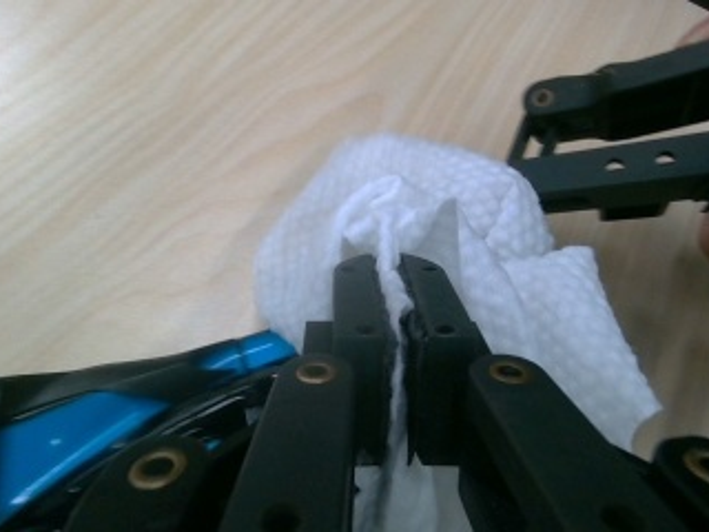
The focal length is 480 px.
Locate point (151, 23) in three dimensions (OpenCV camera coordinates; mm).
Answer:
(-82, -98, 190)

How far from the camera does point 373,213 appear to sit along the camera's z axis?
95 mm

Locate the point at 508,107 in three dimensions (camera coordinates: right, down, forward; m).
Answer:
(0.066, -0.068, 0.208)

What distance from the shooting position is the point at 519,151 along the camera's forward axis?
0.423 ft

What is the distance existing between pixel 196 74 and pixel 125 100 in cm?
2.9

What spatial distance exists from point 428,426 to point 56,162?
145mm

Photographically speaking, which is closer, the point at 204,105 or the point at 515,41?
the point at 204,105

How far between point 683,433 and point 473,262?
11.3 centimetres

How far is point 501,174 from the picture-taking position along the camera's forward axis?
0.348 ft

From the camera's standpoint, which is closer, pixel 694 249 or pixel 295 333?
pixel 295 333

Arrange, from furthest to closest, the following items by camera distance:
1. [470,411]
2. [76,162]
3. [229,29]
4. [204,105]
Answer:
[229,29] > [204,105] > [76,162] > [470,411]

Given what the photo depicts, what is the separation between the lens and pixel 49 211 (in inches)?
5.68

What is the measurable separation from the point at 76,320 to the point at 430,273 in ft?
0.336

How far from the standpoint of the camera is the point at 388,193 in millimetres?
97

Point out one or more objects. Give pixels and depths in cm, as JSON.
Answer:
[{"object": "wipe", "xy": [521, 300], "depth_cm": 9.5}]

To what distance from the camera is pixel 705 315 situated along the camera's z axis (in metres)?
0.177

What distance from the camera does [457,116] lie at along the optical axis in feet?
0.654

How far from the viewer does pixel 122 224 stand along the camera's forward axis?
0.483 ft
